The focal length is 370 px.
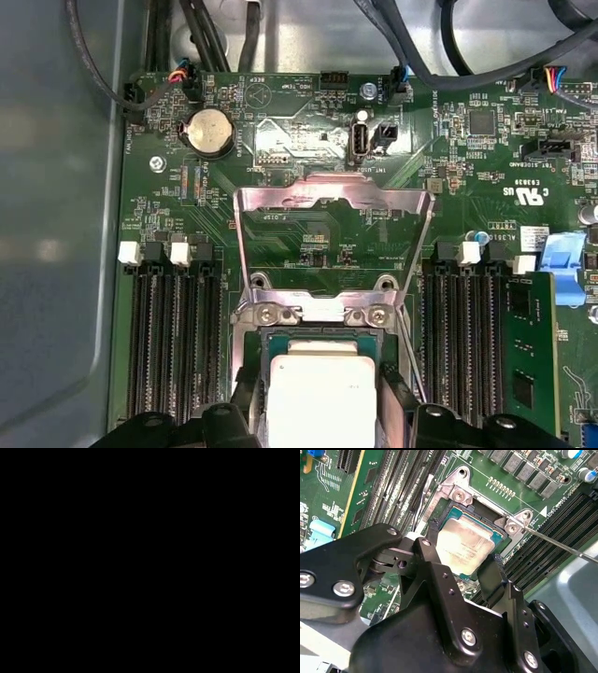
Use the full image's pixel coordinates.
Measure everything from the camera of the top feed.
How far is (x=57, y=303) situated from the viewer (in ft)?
0.417

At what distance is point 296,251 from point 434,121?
0.282ft

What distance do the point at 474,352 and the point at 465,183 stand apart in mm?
73

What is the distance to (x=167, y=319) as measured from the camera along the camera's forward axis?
0.156 m

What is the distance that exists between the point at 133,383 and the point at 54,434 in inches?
1.29

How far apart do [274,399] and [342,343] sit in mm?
34

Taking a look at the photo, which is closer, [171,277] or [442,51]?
[171,277]

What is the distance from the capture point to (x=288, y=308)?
15.4 centimetres

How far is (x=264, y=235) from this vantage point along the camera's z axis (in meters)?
0.163

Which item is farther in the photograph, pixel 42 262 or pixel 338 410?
pixel 338 410

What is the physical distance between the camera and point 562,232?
0.534 feet

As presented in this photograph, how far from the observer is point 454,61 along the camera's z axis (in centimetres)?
17.6

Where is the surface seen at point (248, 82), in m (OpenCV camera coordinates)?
(-0.022, -0.067, 0.170)

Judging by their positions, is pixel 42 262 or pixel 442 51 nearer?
pixel 42 262

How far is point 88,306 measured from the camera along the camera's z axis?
5.73 inches

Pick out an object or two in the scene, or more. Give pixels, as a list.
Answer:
- cpu cover (328, 188)
- thin wire locking lever (411, 358)

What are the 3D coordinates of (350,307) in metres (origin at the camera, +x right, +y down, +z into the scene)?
(0.022, 0.033, 0.154)

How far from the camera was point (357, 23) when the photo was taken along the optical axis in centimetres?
18.7
